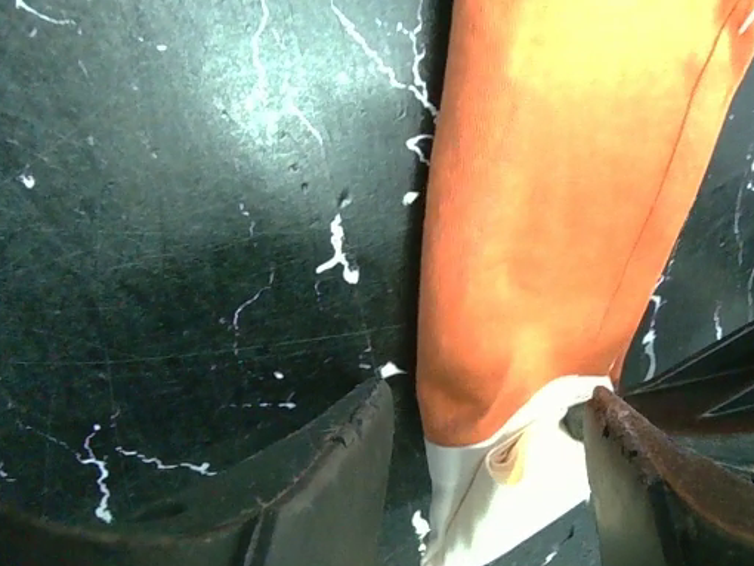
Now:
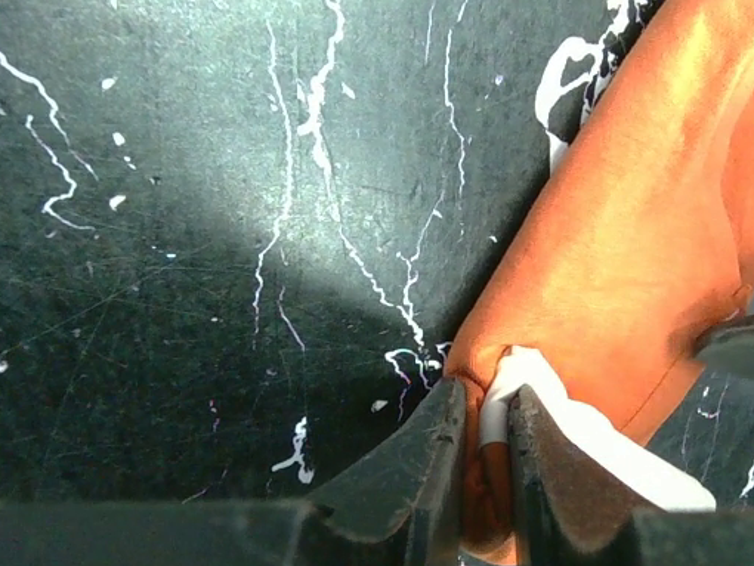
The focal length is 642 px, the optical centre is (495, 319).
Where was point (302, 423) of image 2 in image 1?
[337, 221]
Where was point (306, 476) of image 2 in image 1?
[352, 276]
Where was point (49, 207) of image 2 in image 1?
[20, 0]
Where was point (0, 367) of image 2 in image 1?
[28, 182]
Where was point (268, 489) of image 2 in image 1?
[316, 292]
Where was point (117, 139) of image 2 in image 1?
out of view
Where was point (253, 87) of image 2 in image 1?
out of view
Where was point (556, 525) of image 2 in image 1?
on the gripper
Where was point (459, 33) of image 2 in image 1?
out of view
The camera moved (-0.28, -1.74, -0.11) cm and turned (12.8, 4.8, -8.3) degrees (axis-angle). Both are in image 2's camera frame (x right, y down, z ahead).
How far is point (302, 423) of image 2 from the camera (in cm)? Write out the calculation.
In image 1: (337, 221)
Lens distortion: small
Without the rotation = (337, 221) rotated by (-12.8, -4.8, 8.3) degrees = (287, 338)
Parallax in y = 338 - 423 = -85 px
Pixels from centre = 338 - 319 = 19 px
Depth = (focal length · move down - pixels from centre · move ahead) / parallax = (642 · (-1.74) - 19 · (-0.11)) / (-85) = (-1117.08 - (-2.09)) / (-85) = -1114.99 / (-85) = 13.1 cm
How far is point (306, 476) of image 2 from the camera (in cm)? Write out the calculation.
In image 1: (352, 276)
Lens distortion: small
Without the rotation = (352, 276) rotated by (-12.8, -4.8, 8.3) degrees = (291, 396)
Parallax in y = 396 - 476 = -80 px
Pixels from centre = 396 - 319 = 77 px
Depth = (focal length · move down - pixels from centre · move ahead) / parallax = (642 · (-1.74) - 77 · (-0.11)) / (-80) = (-1117.08 - (-8.47)) / (-80) = -1108.61 / (-80) = 13.9 cm
